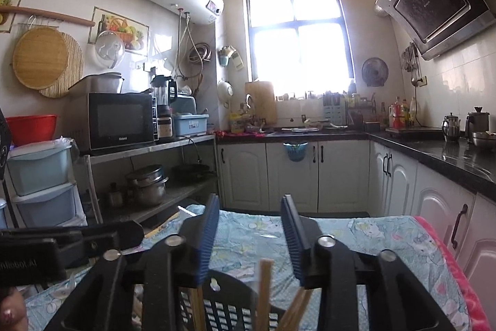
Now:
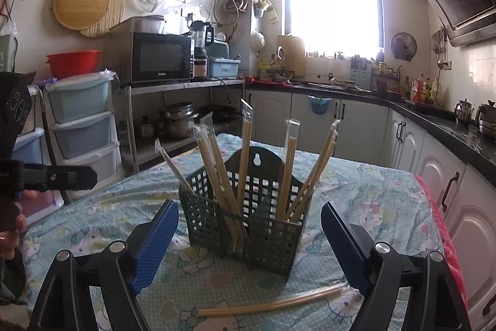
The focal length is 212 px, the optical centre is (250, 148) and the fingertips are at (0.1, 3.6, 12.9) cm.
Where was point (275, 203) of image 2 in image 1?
out of view
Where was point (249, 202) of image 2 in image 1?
[217, 327]
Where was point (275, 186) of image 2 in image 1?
[246, 312]
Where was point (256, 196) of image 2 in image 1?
[225, 321]
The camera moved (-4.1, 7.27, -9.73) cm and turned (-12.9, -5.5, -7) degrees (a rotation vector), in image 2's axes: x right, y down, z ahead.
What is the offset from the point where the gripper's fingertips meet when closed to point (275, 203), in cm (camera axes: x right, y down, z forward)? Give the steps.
In image 1: out of view, so can't triangulate
Depth by eye: about 31.1 cm
Right of the camera: about 3.9 cm
Down from the camera: about 8.3 cm
Offset = (right, down, depth) - fingertips = (3.9, 8.3, 31.1) - (0.1, 3.6, 12.9) = (3.8, 4.7, 18.2) cm
Between the fingers? no
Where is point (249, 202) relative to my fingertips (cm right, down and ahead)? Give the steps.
In image 1: (217, 327)
Lens distortion: too large to triangulate
Depth by eye: about 33.0 cm
Right of the camera = (x - centre x) * depth / focal length = (249 - 250) * 33.0 / 212 = -0.2 cm
Down from the camera = (y - centre y) * depth / focal length = (202 - 148) * 33.0 / 212 = 8.4 cm
Offset = (right, down, depth) - fingertips = (-0.2, 8.4, 33.0) - (0.1, 3.6, 12.9) = (-0.3, 4.8, 20.1) cm
Between the fingers? no
